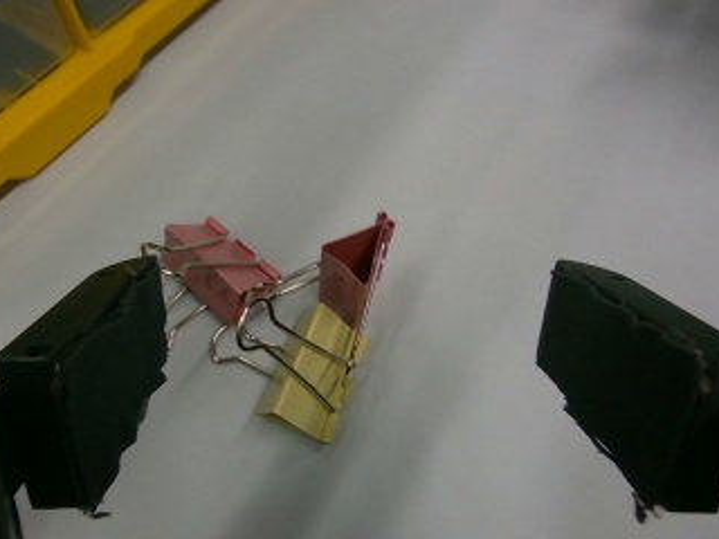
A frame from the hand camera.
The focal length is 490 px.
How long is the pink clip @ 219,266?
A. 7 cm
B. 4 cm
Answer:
B. 4 cm
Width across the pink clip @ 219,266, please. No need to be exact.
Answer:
3 cm
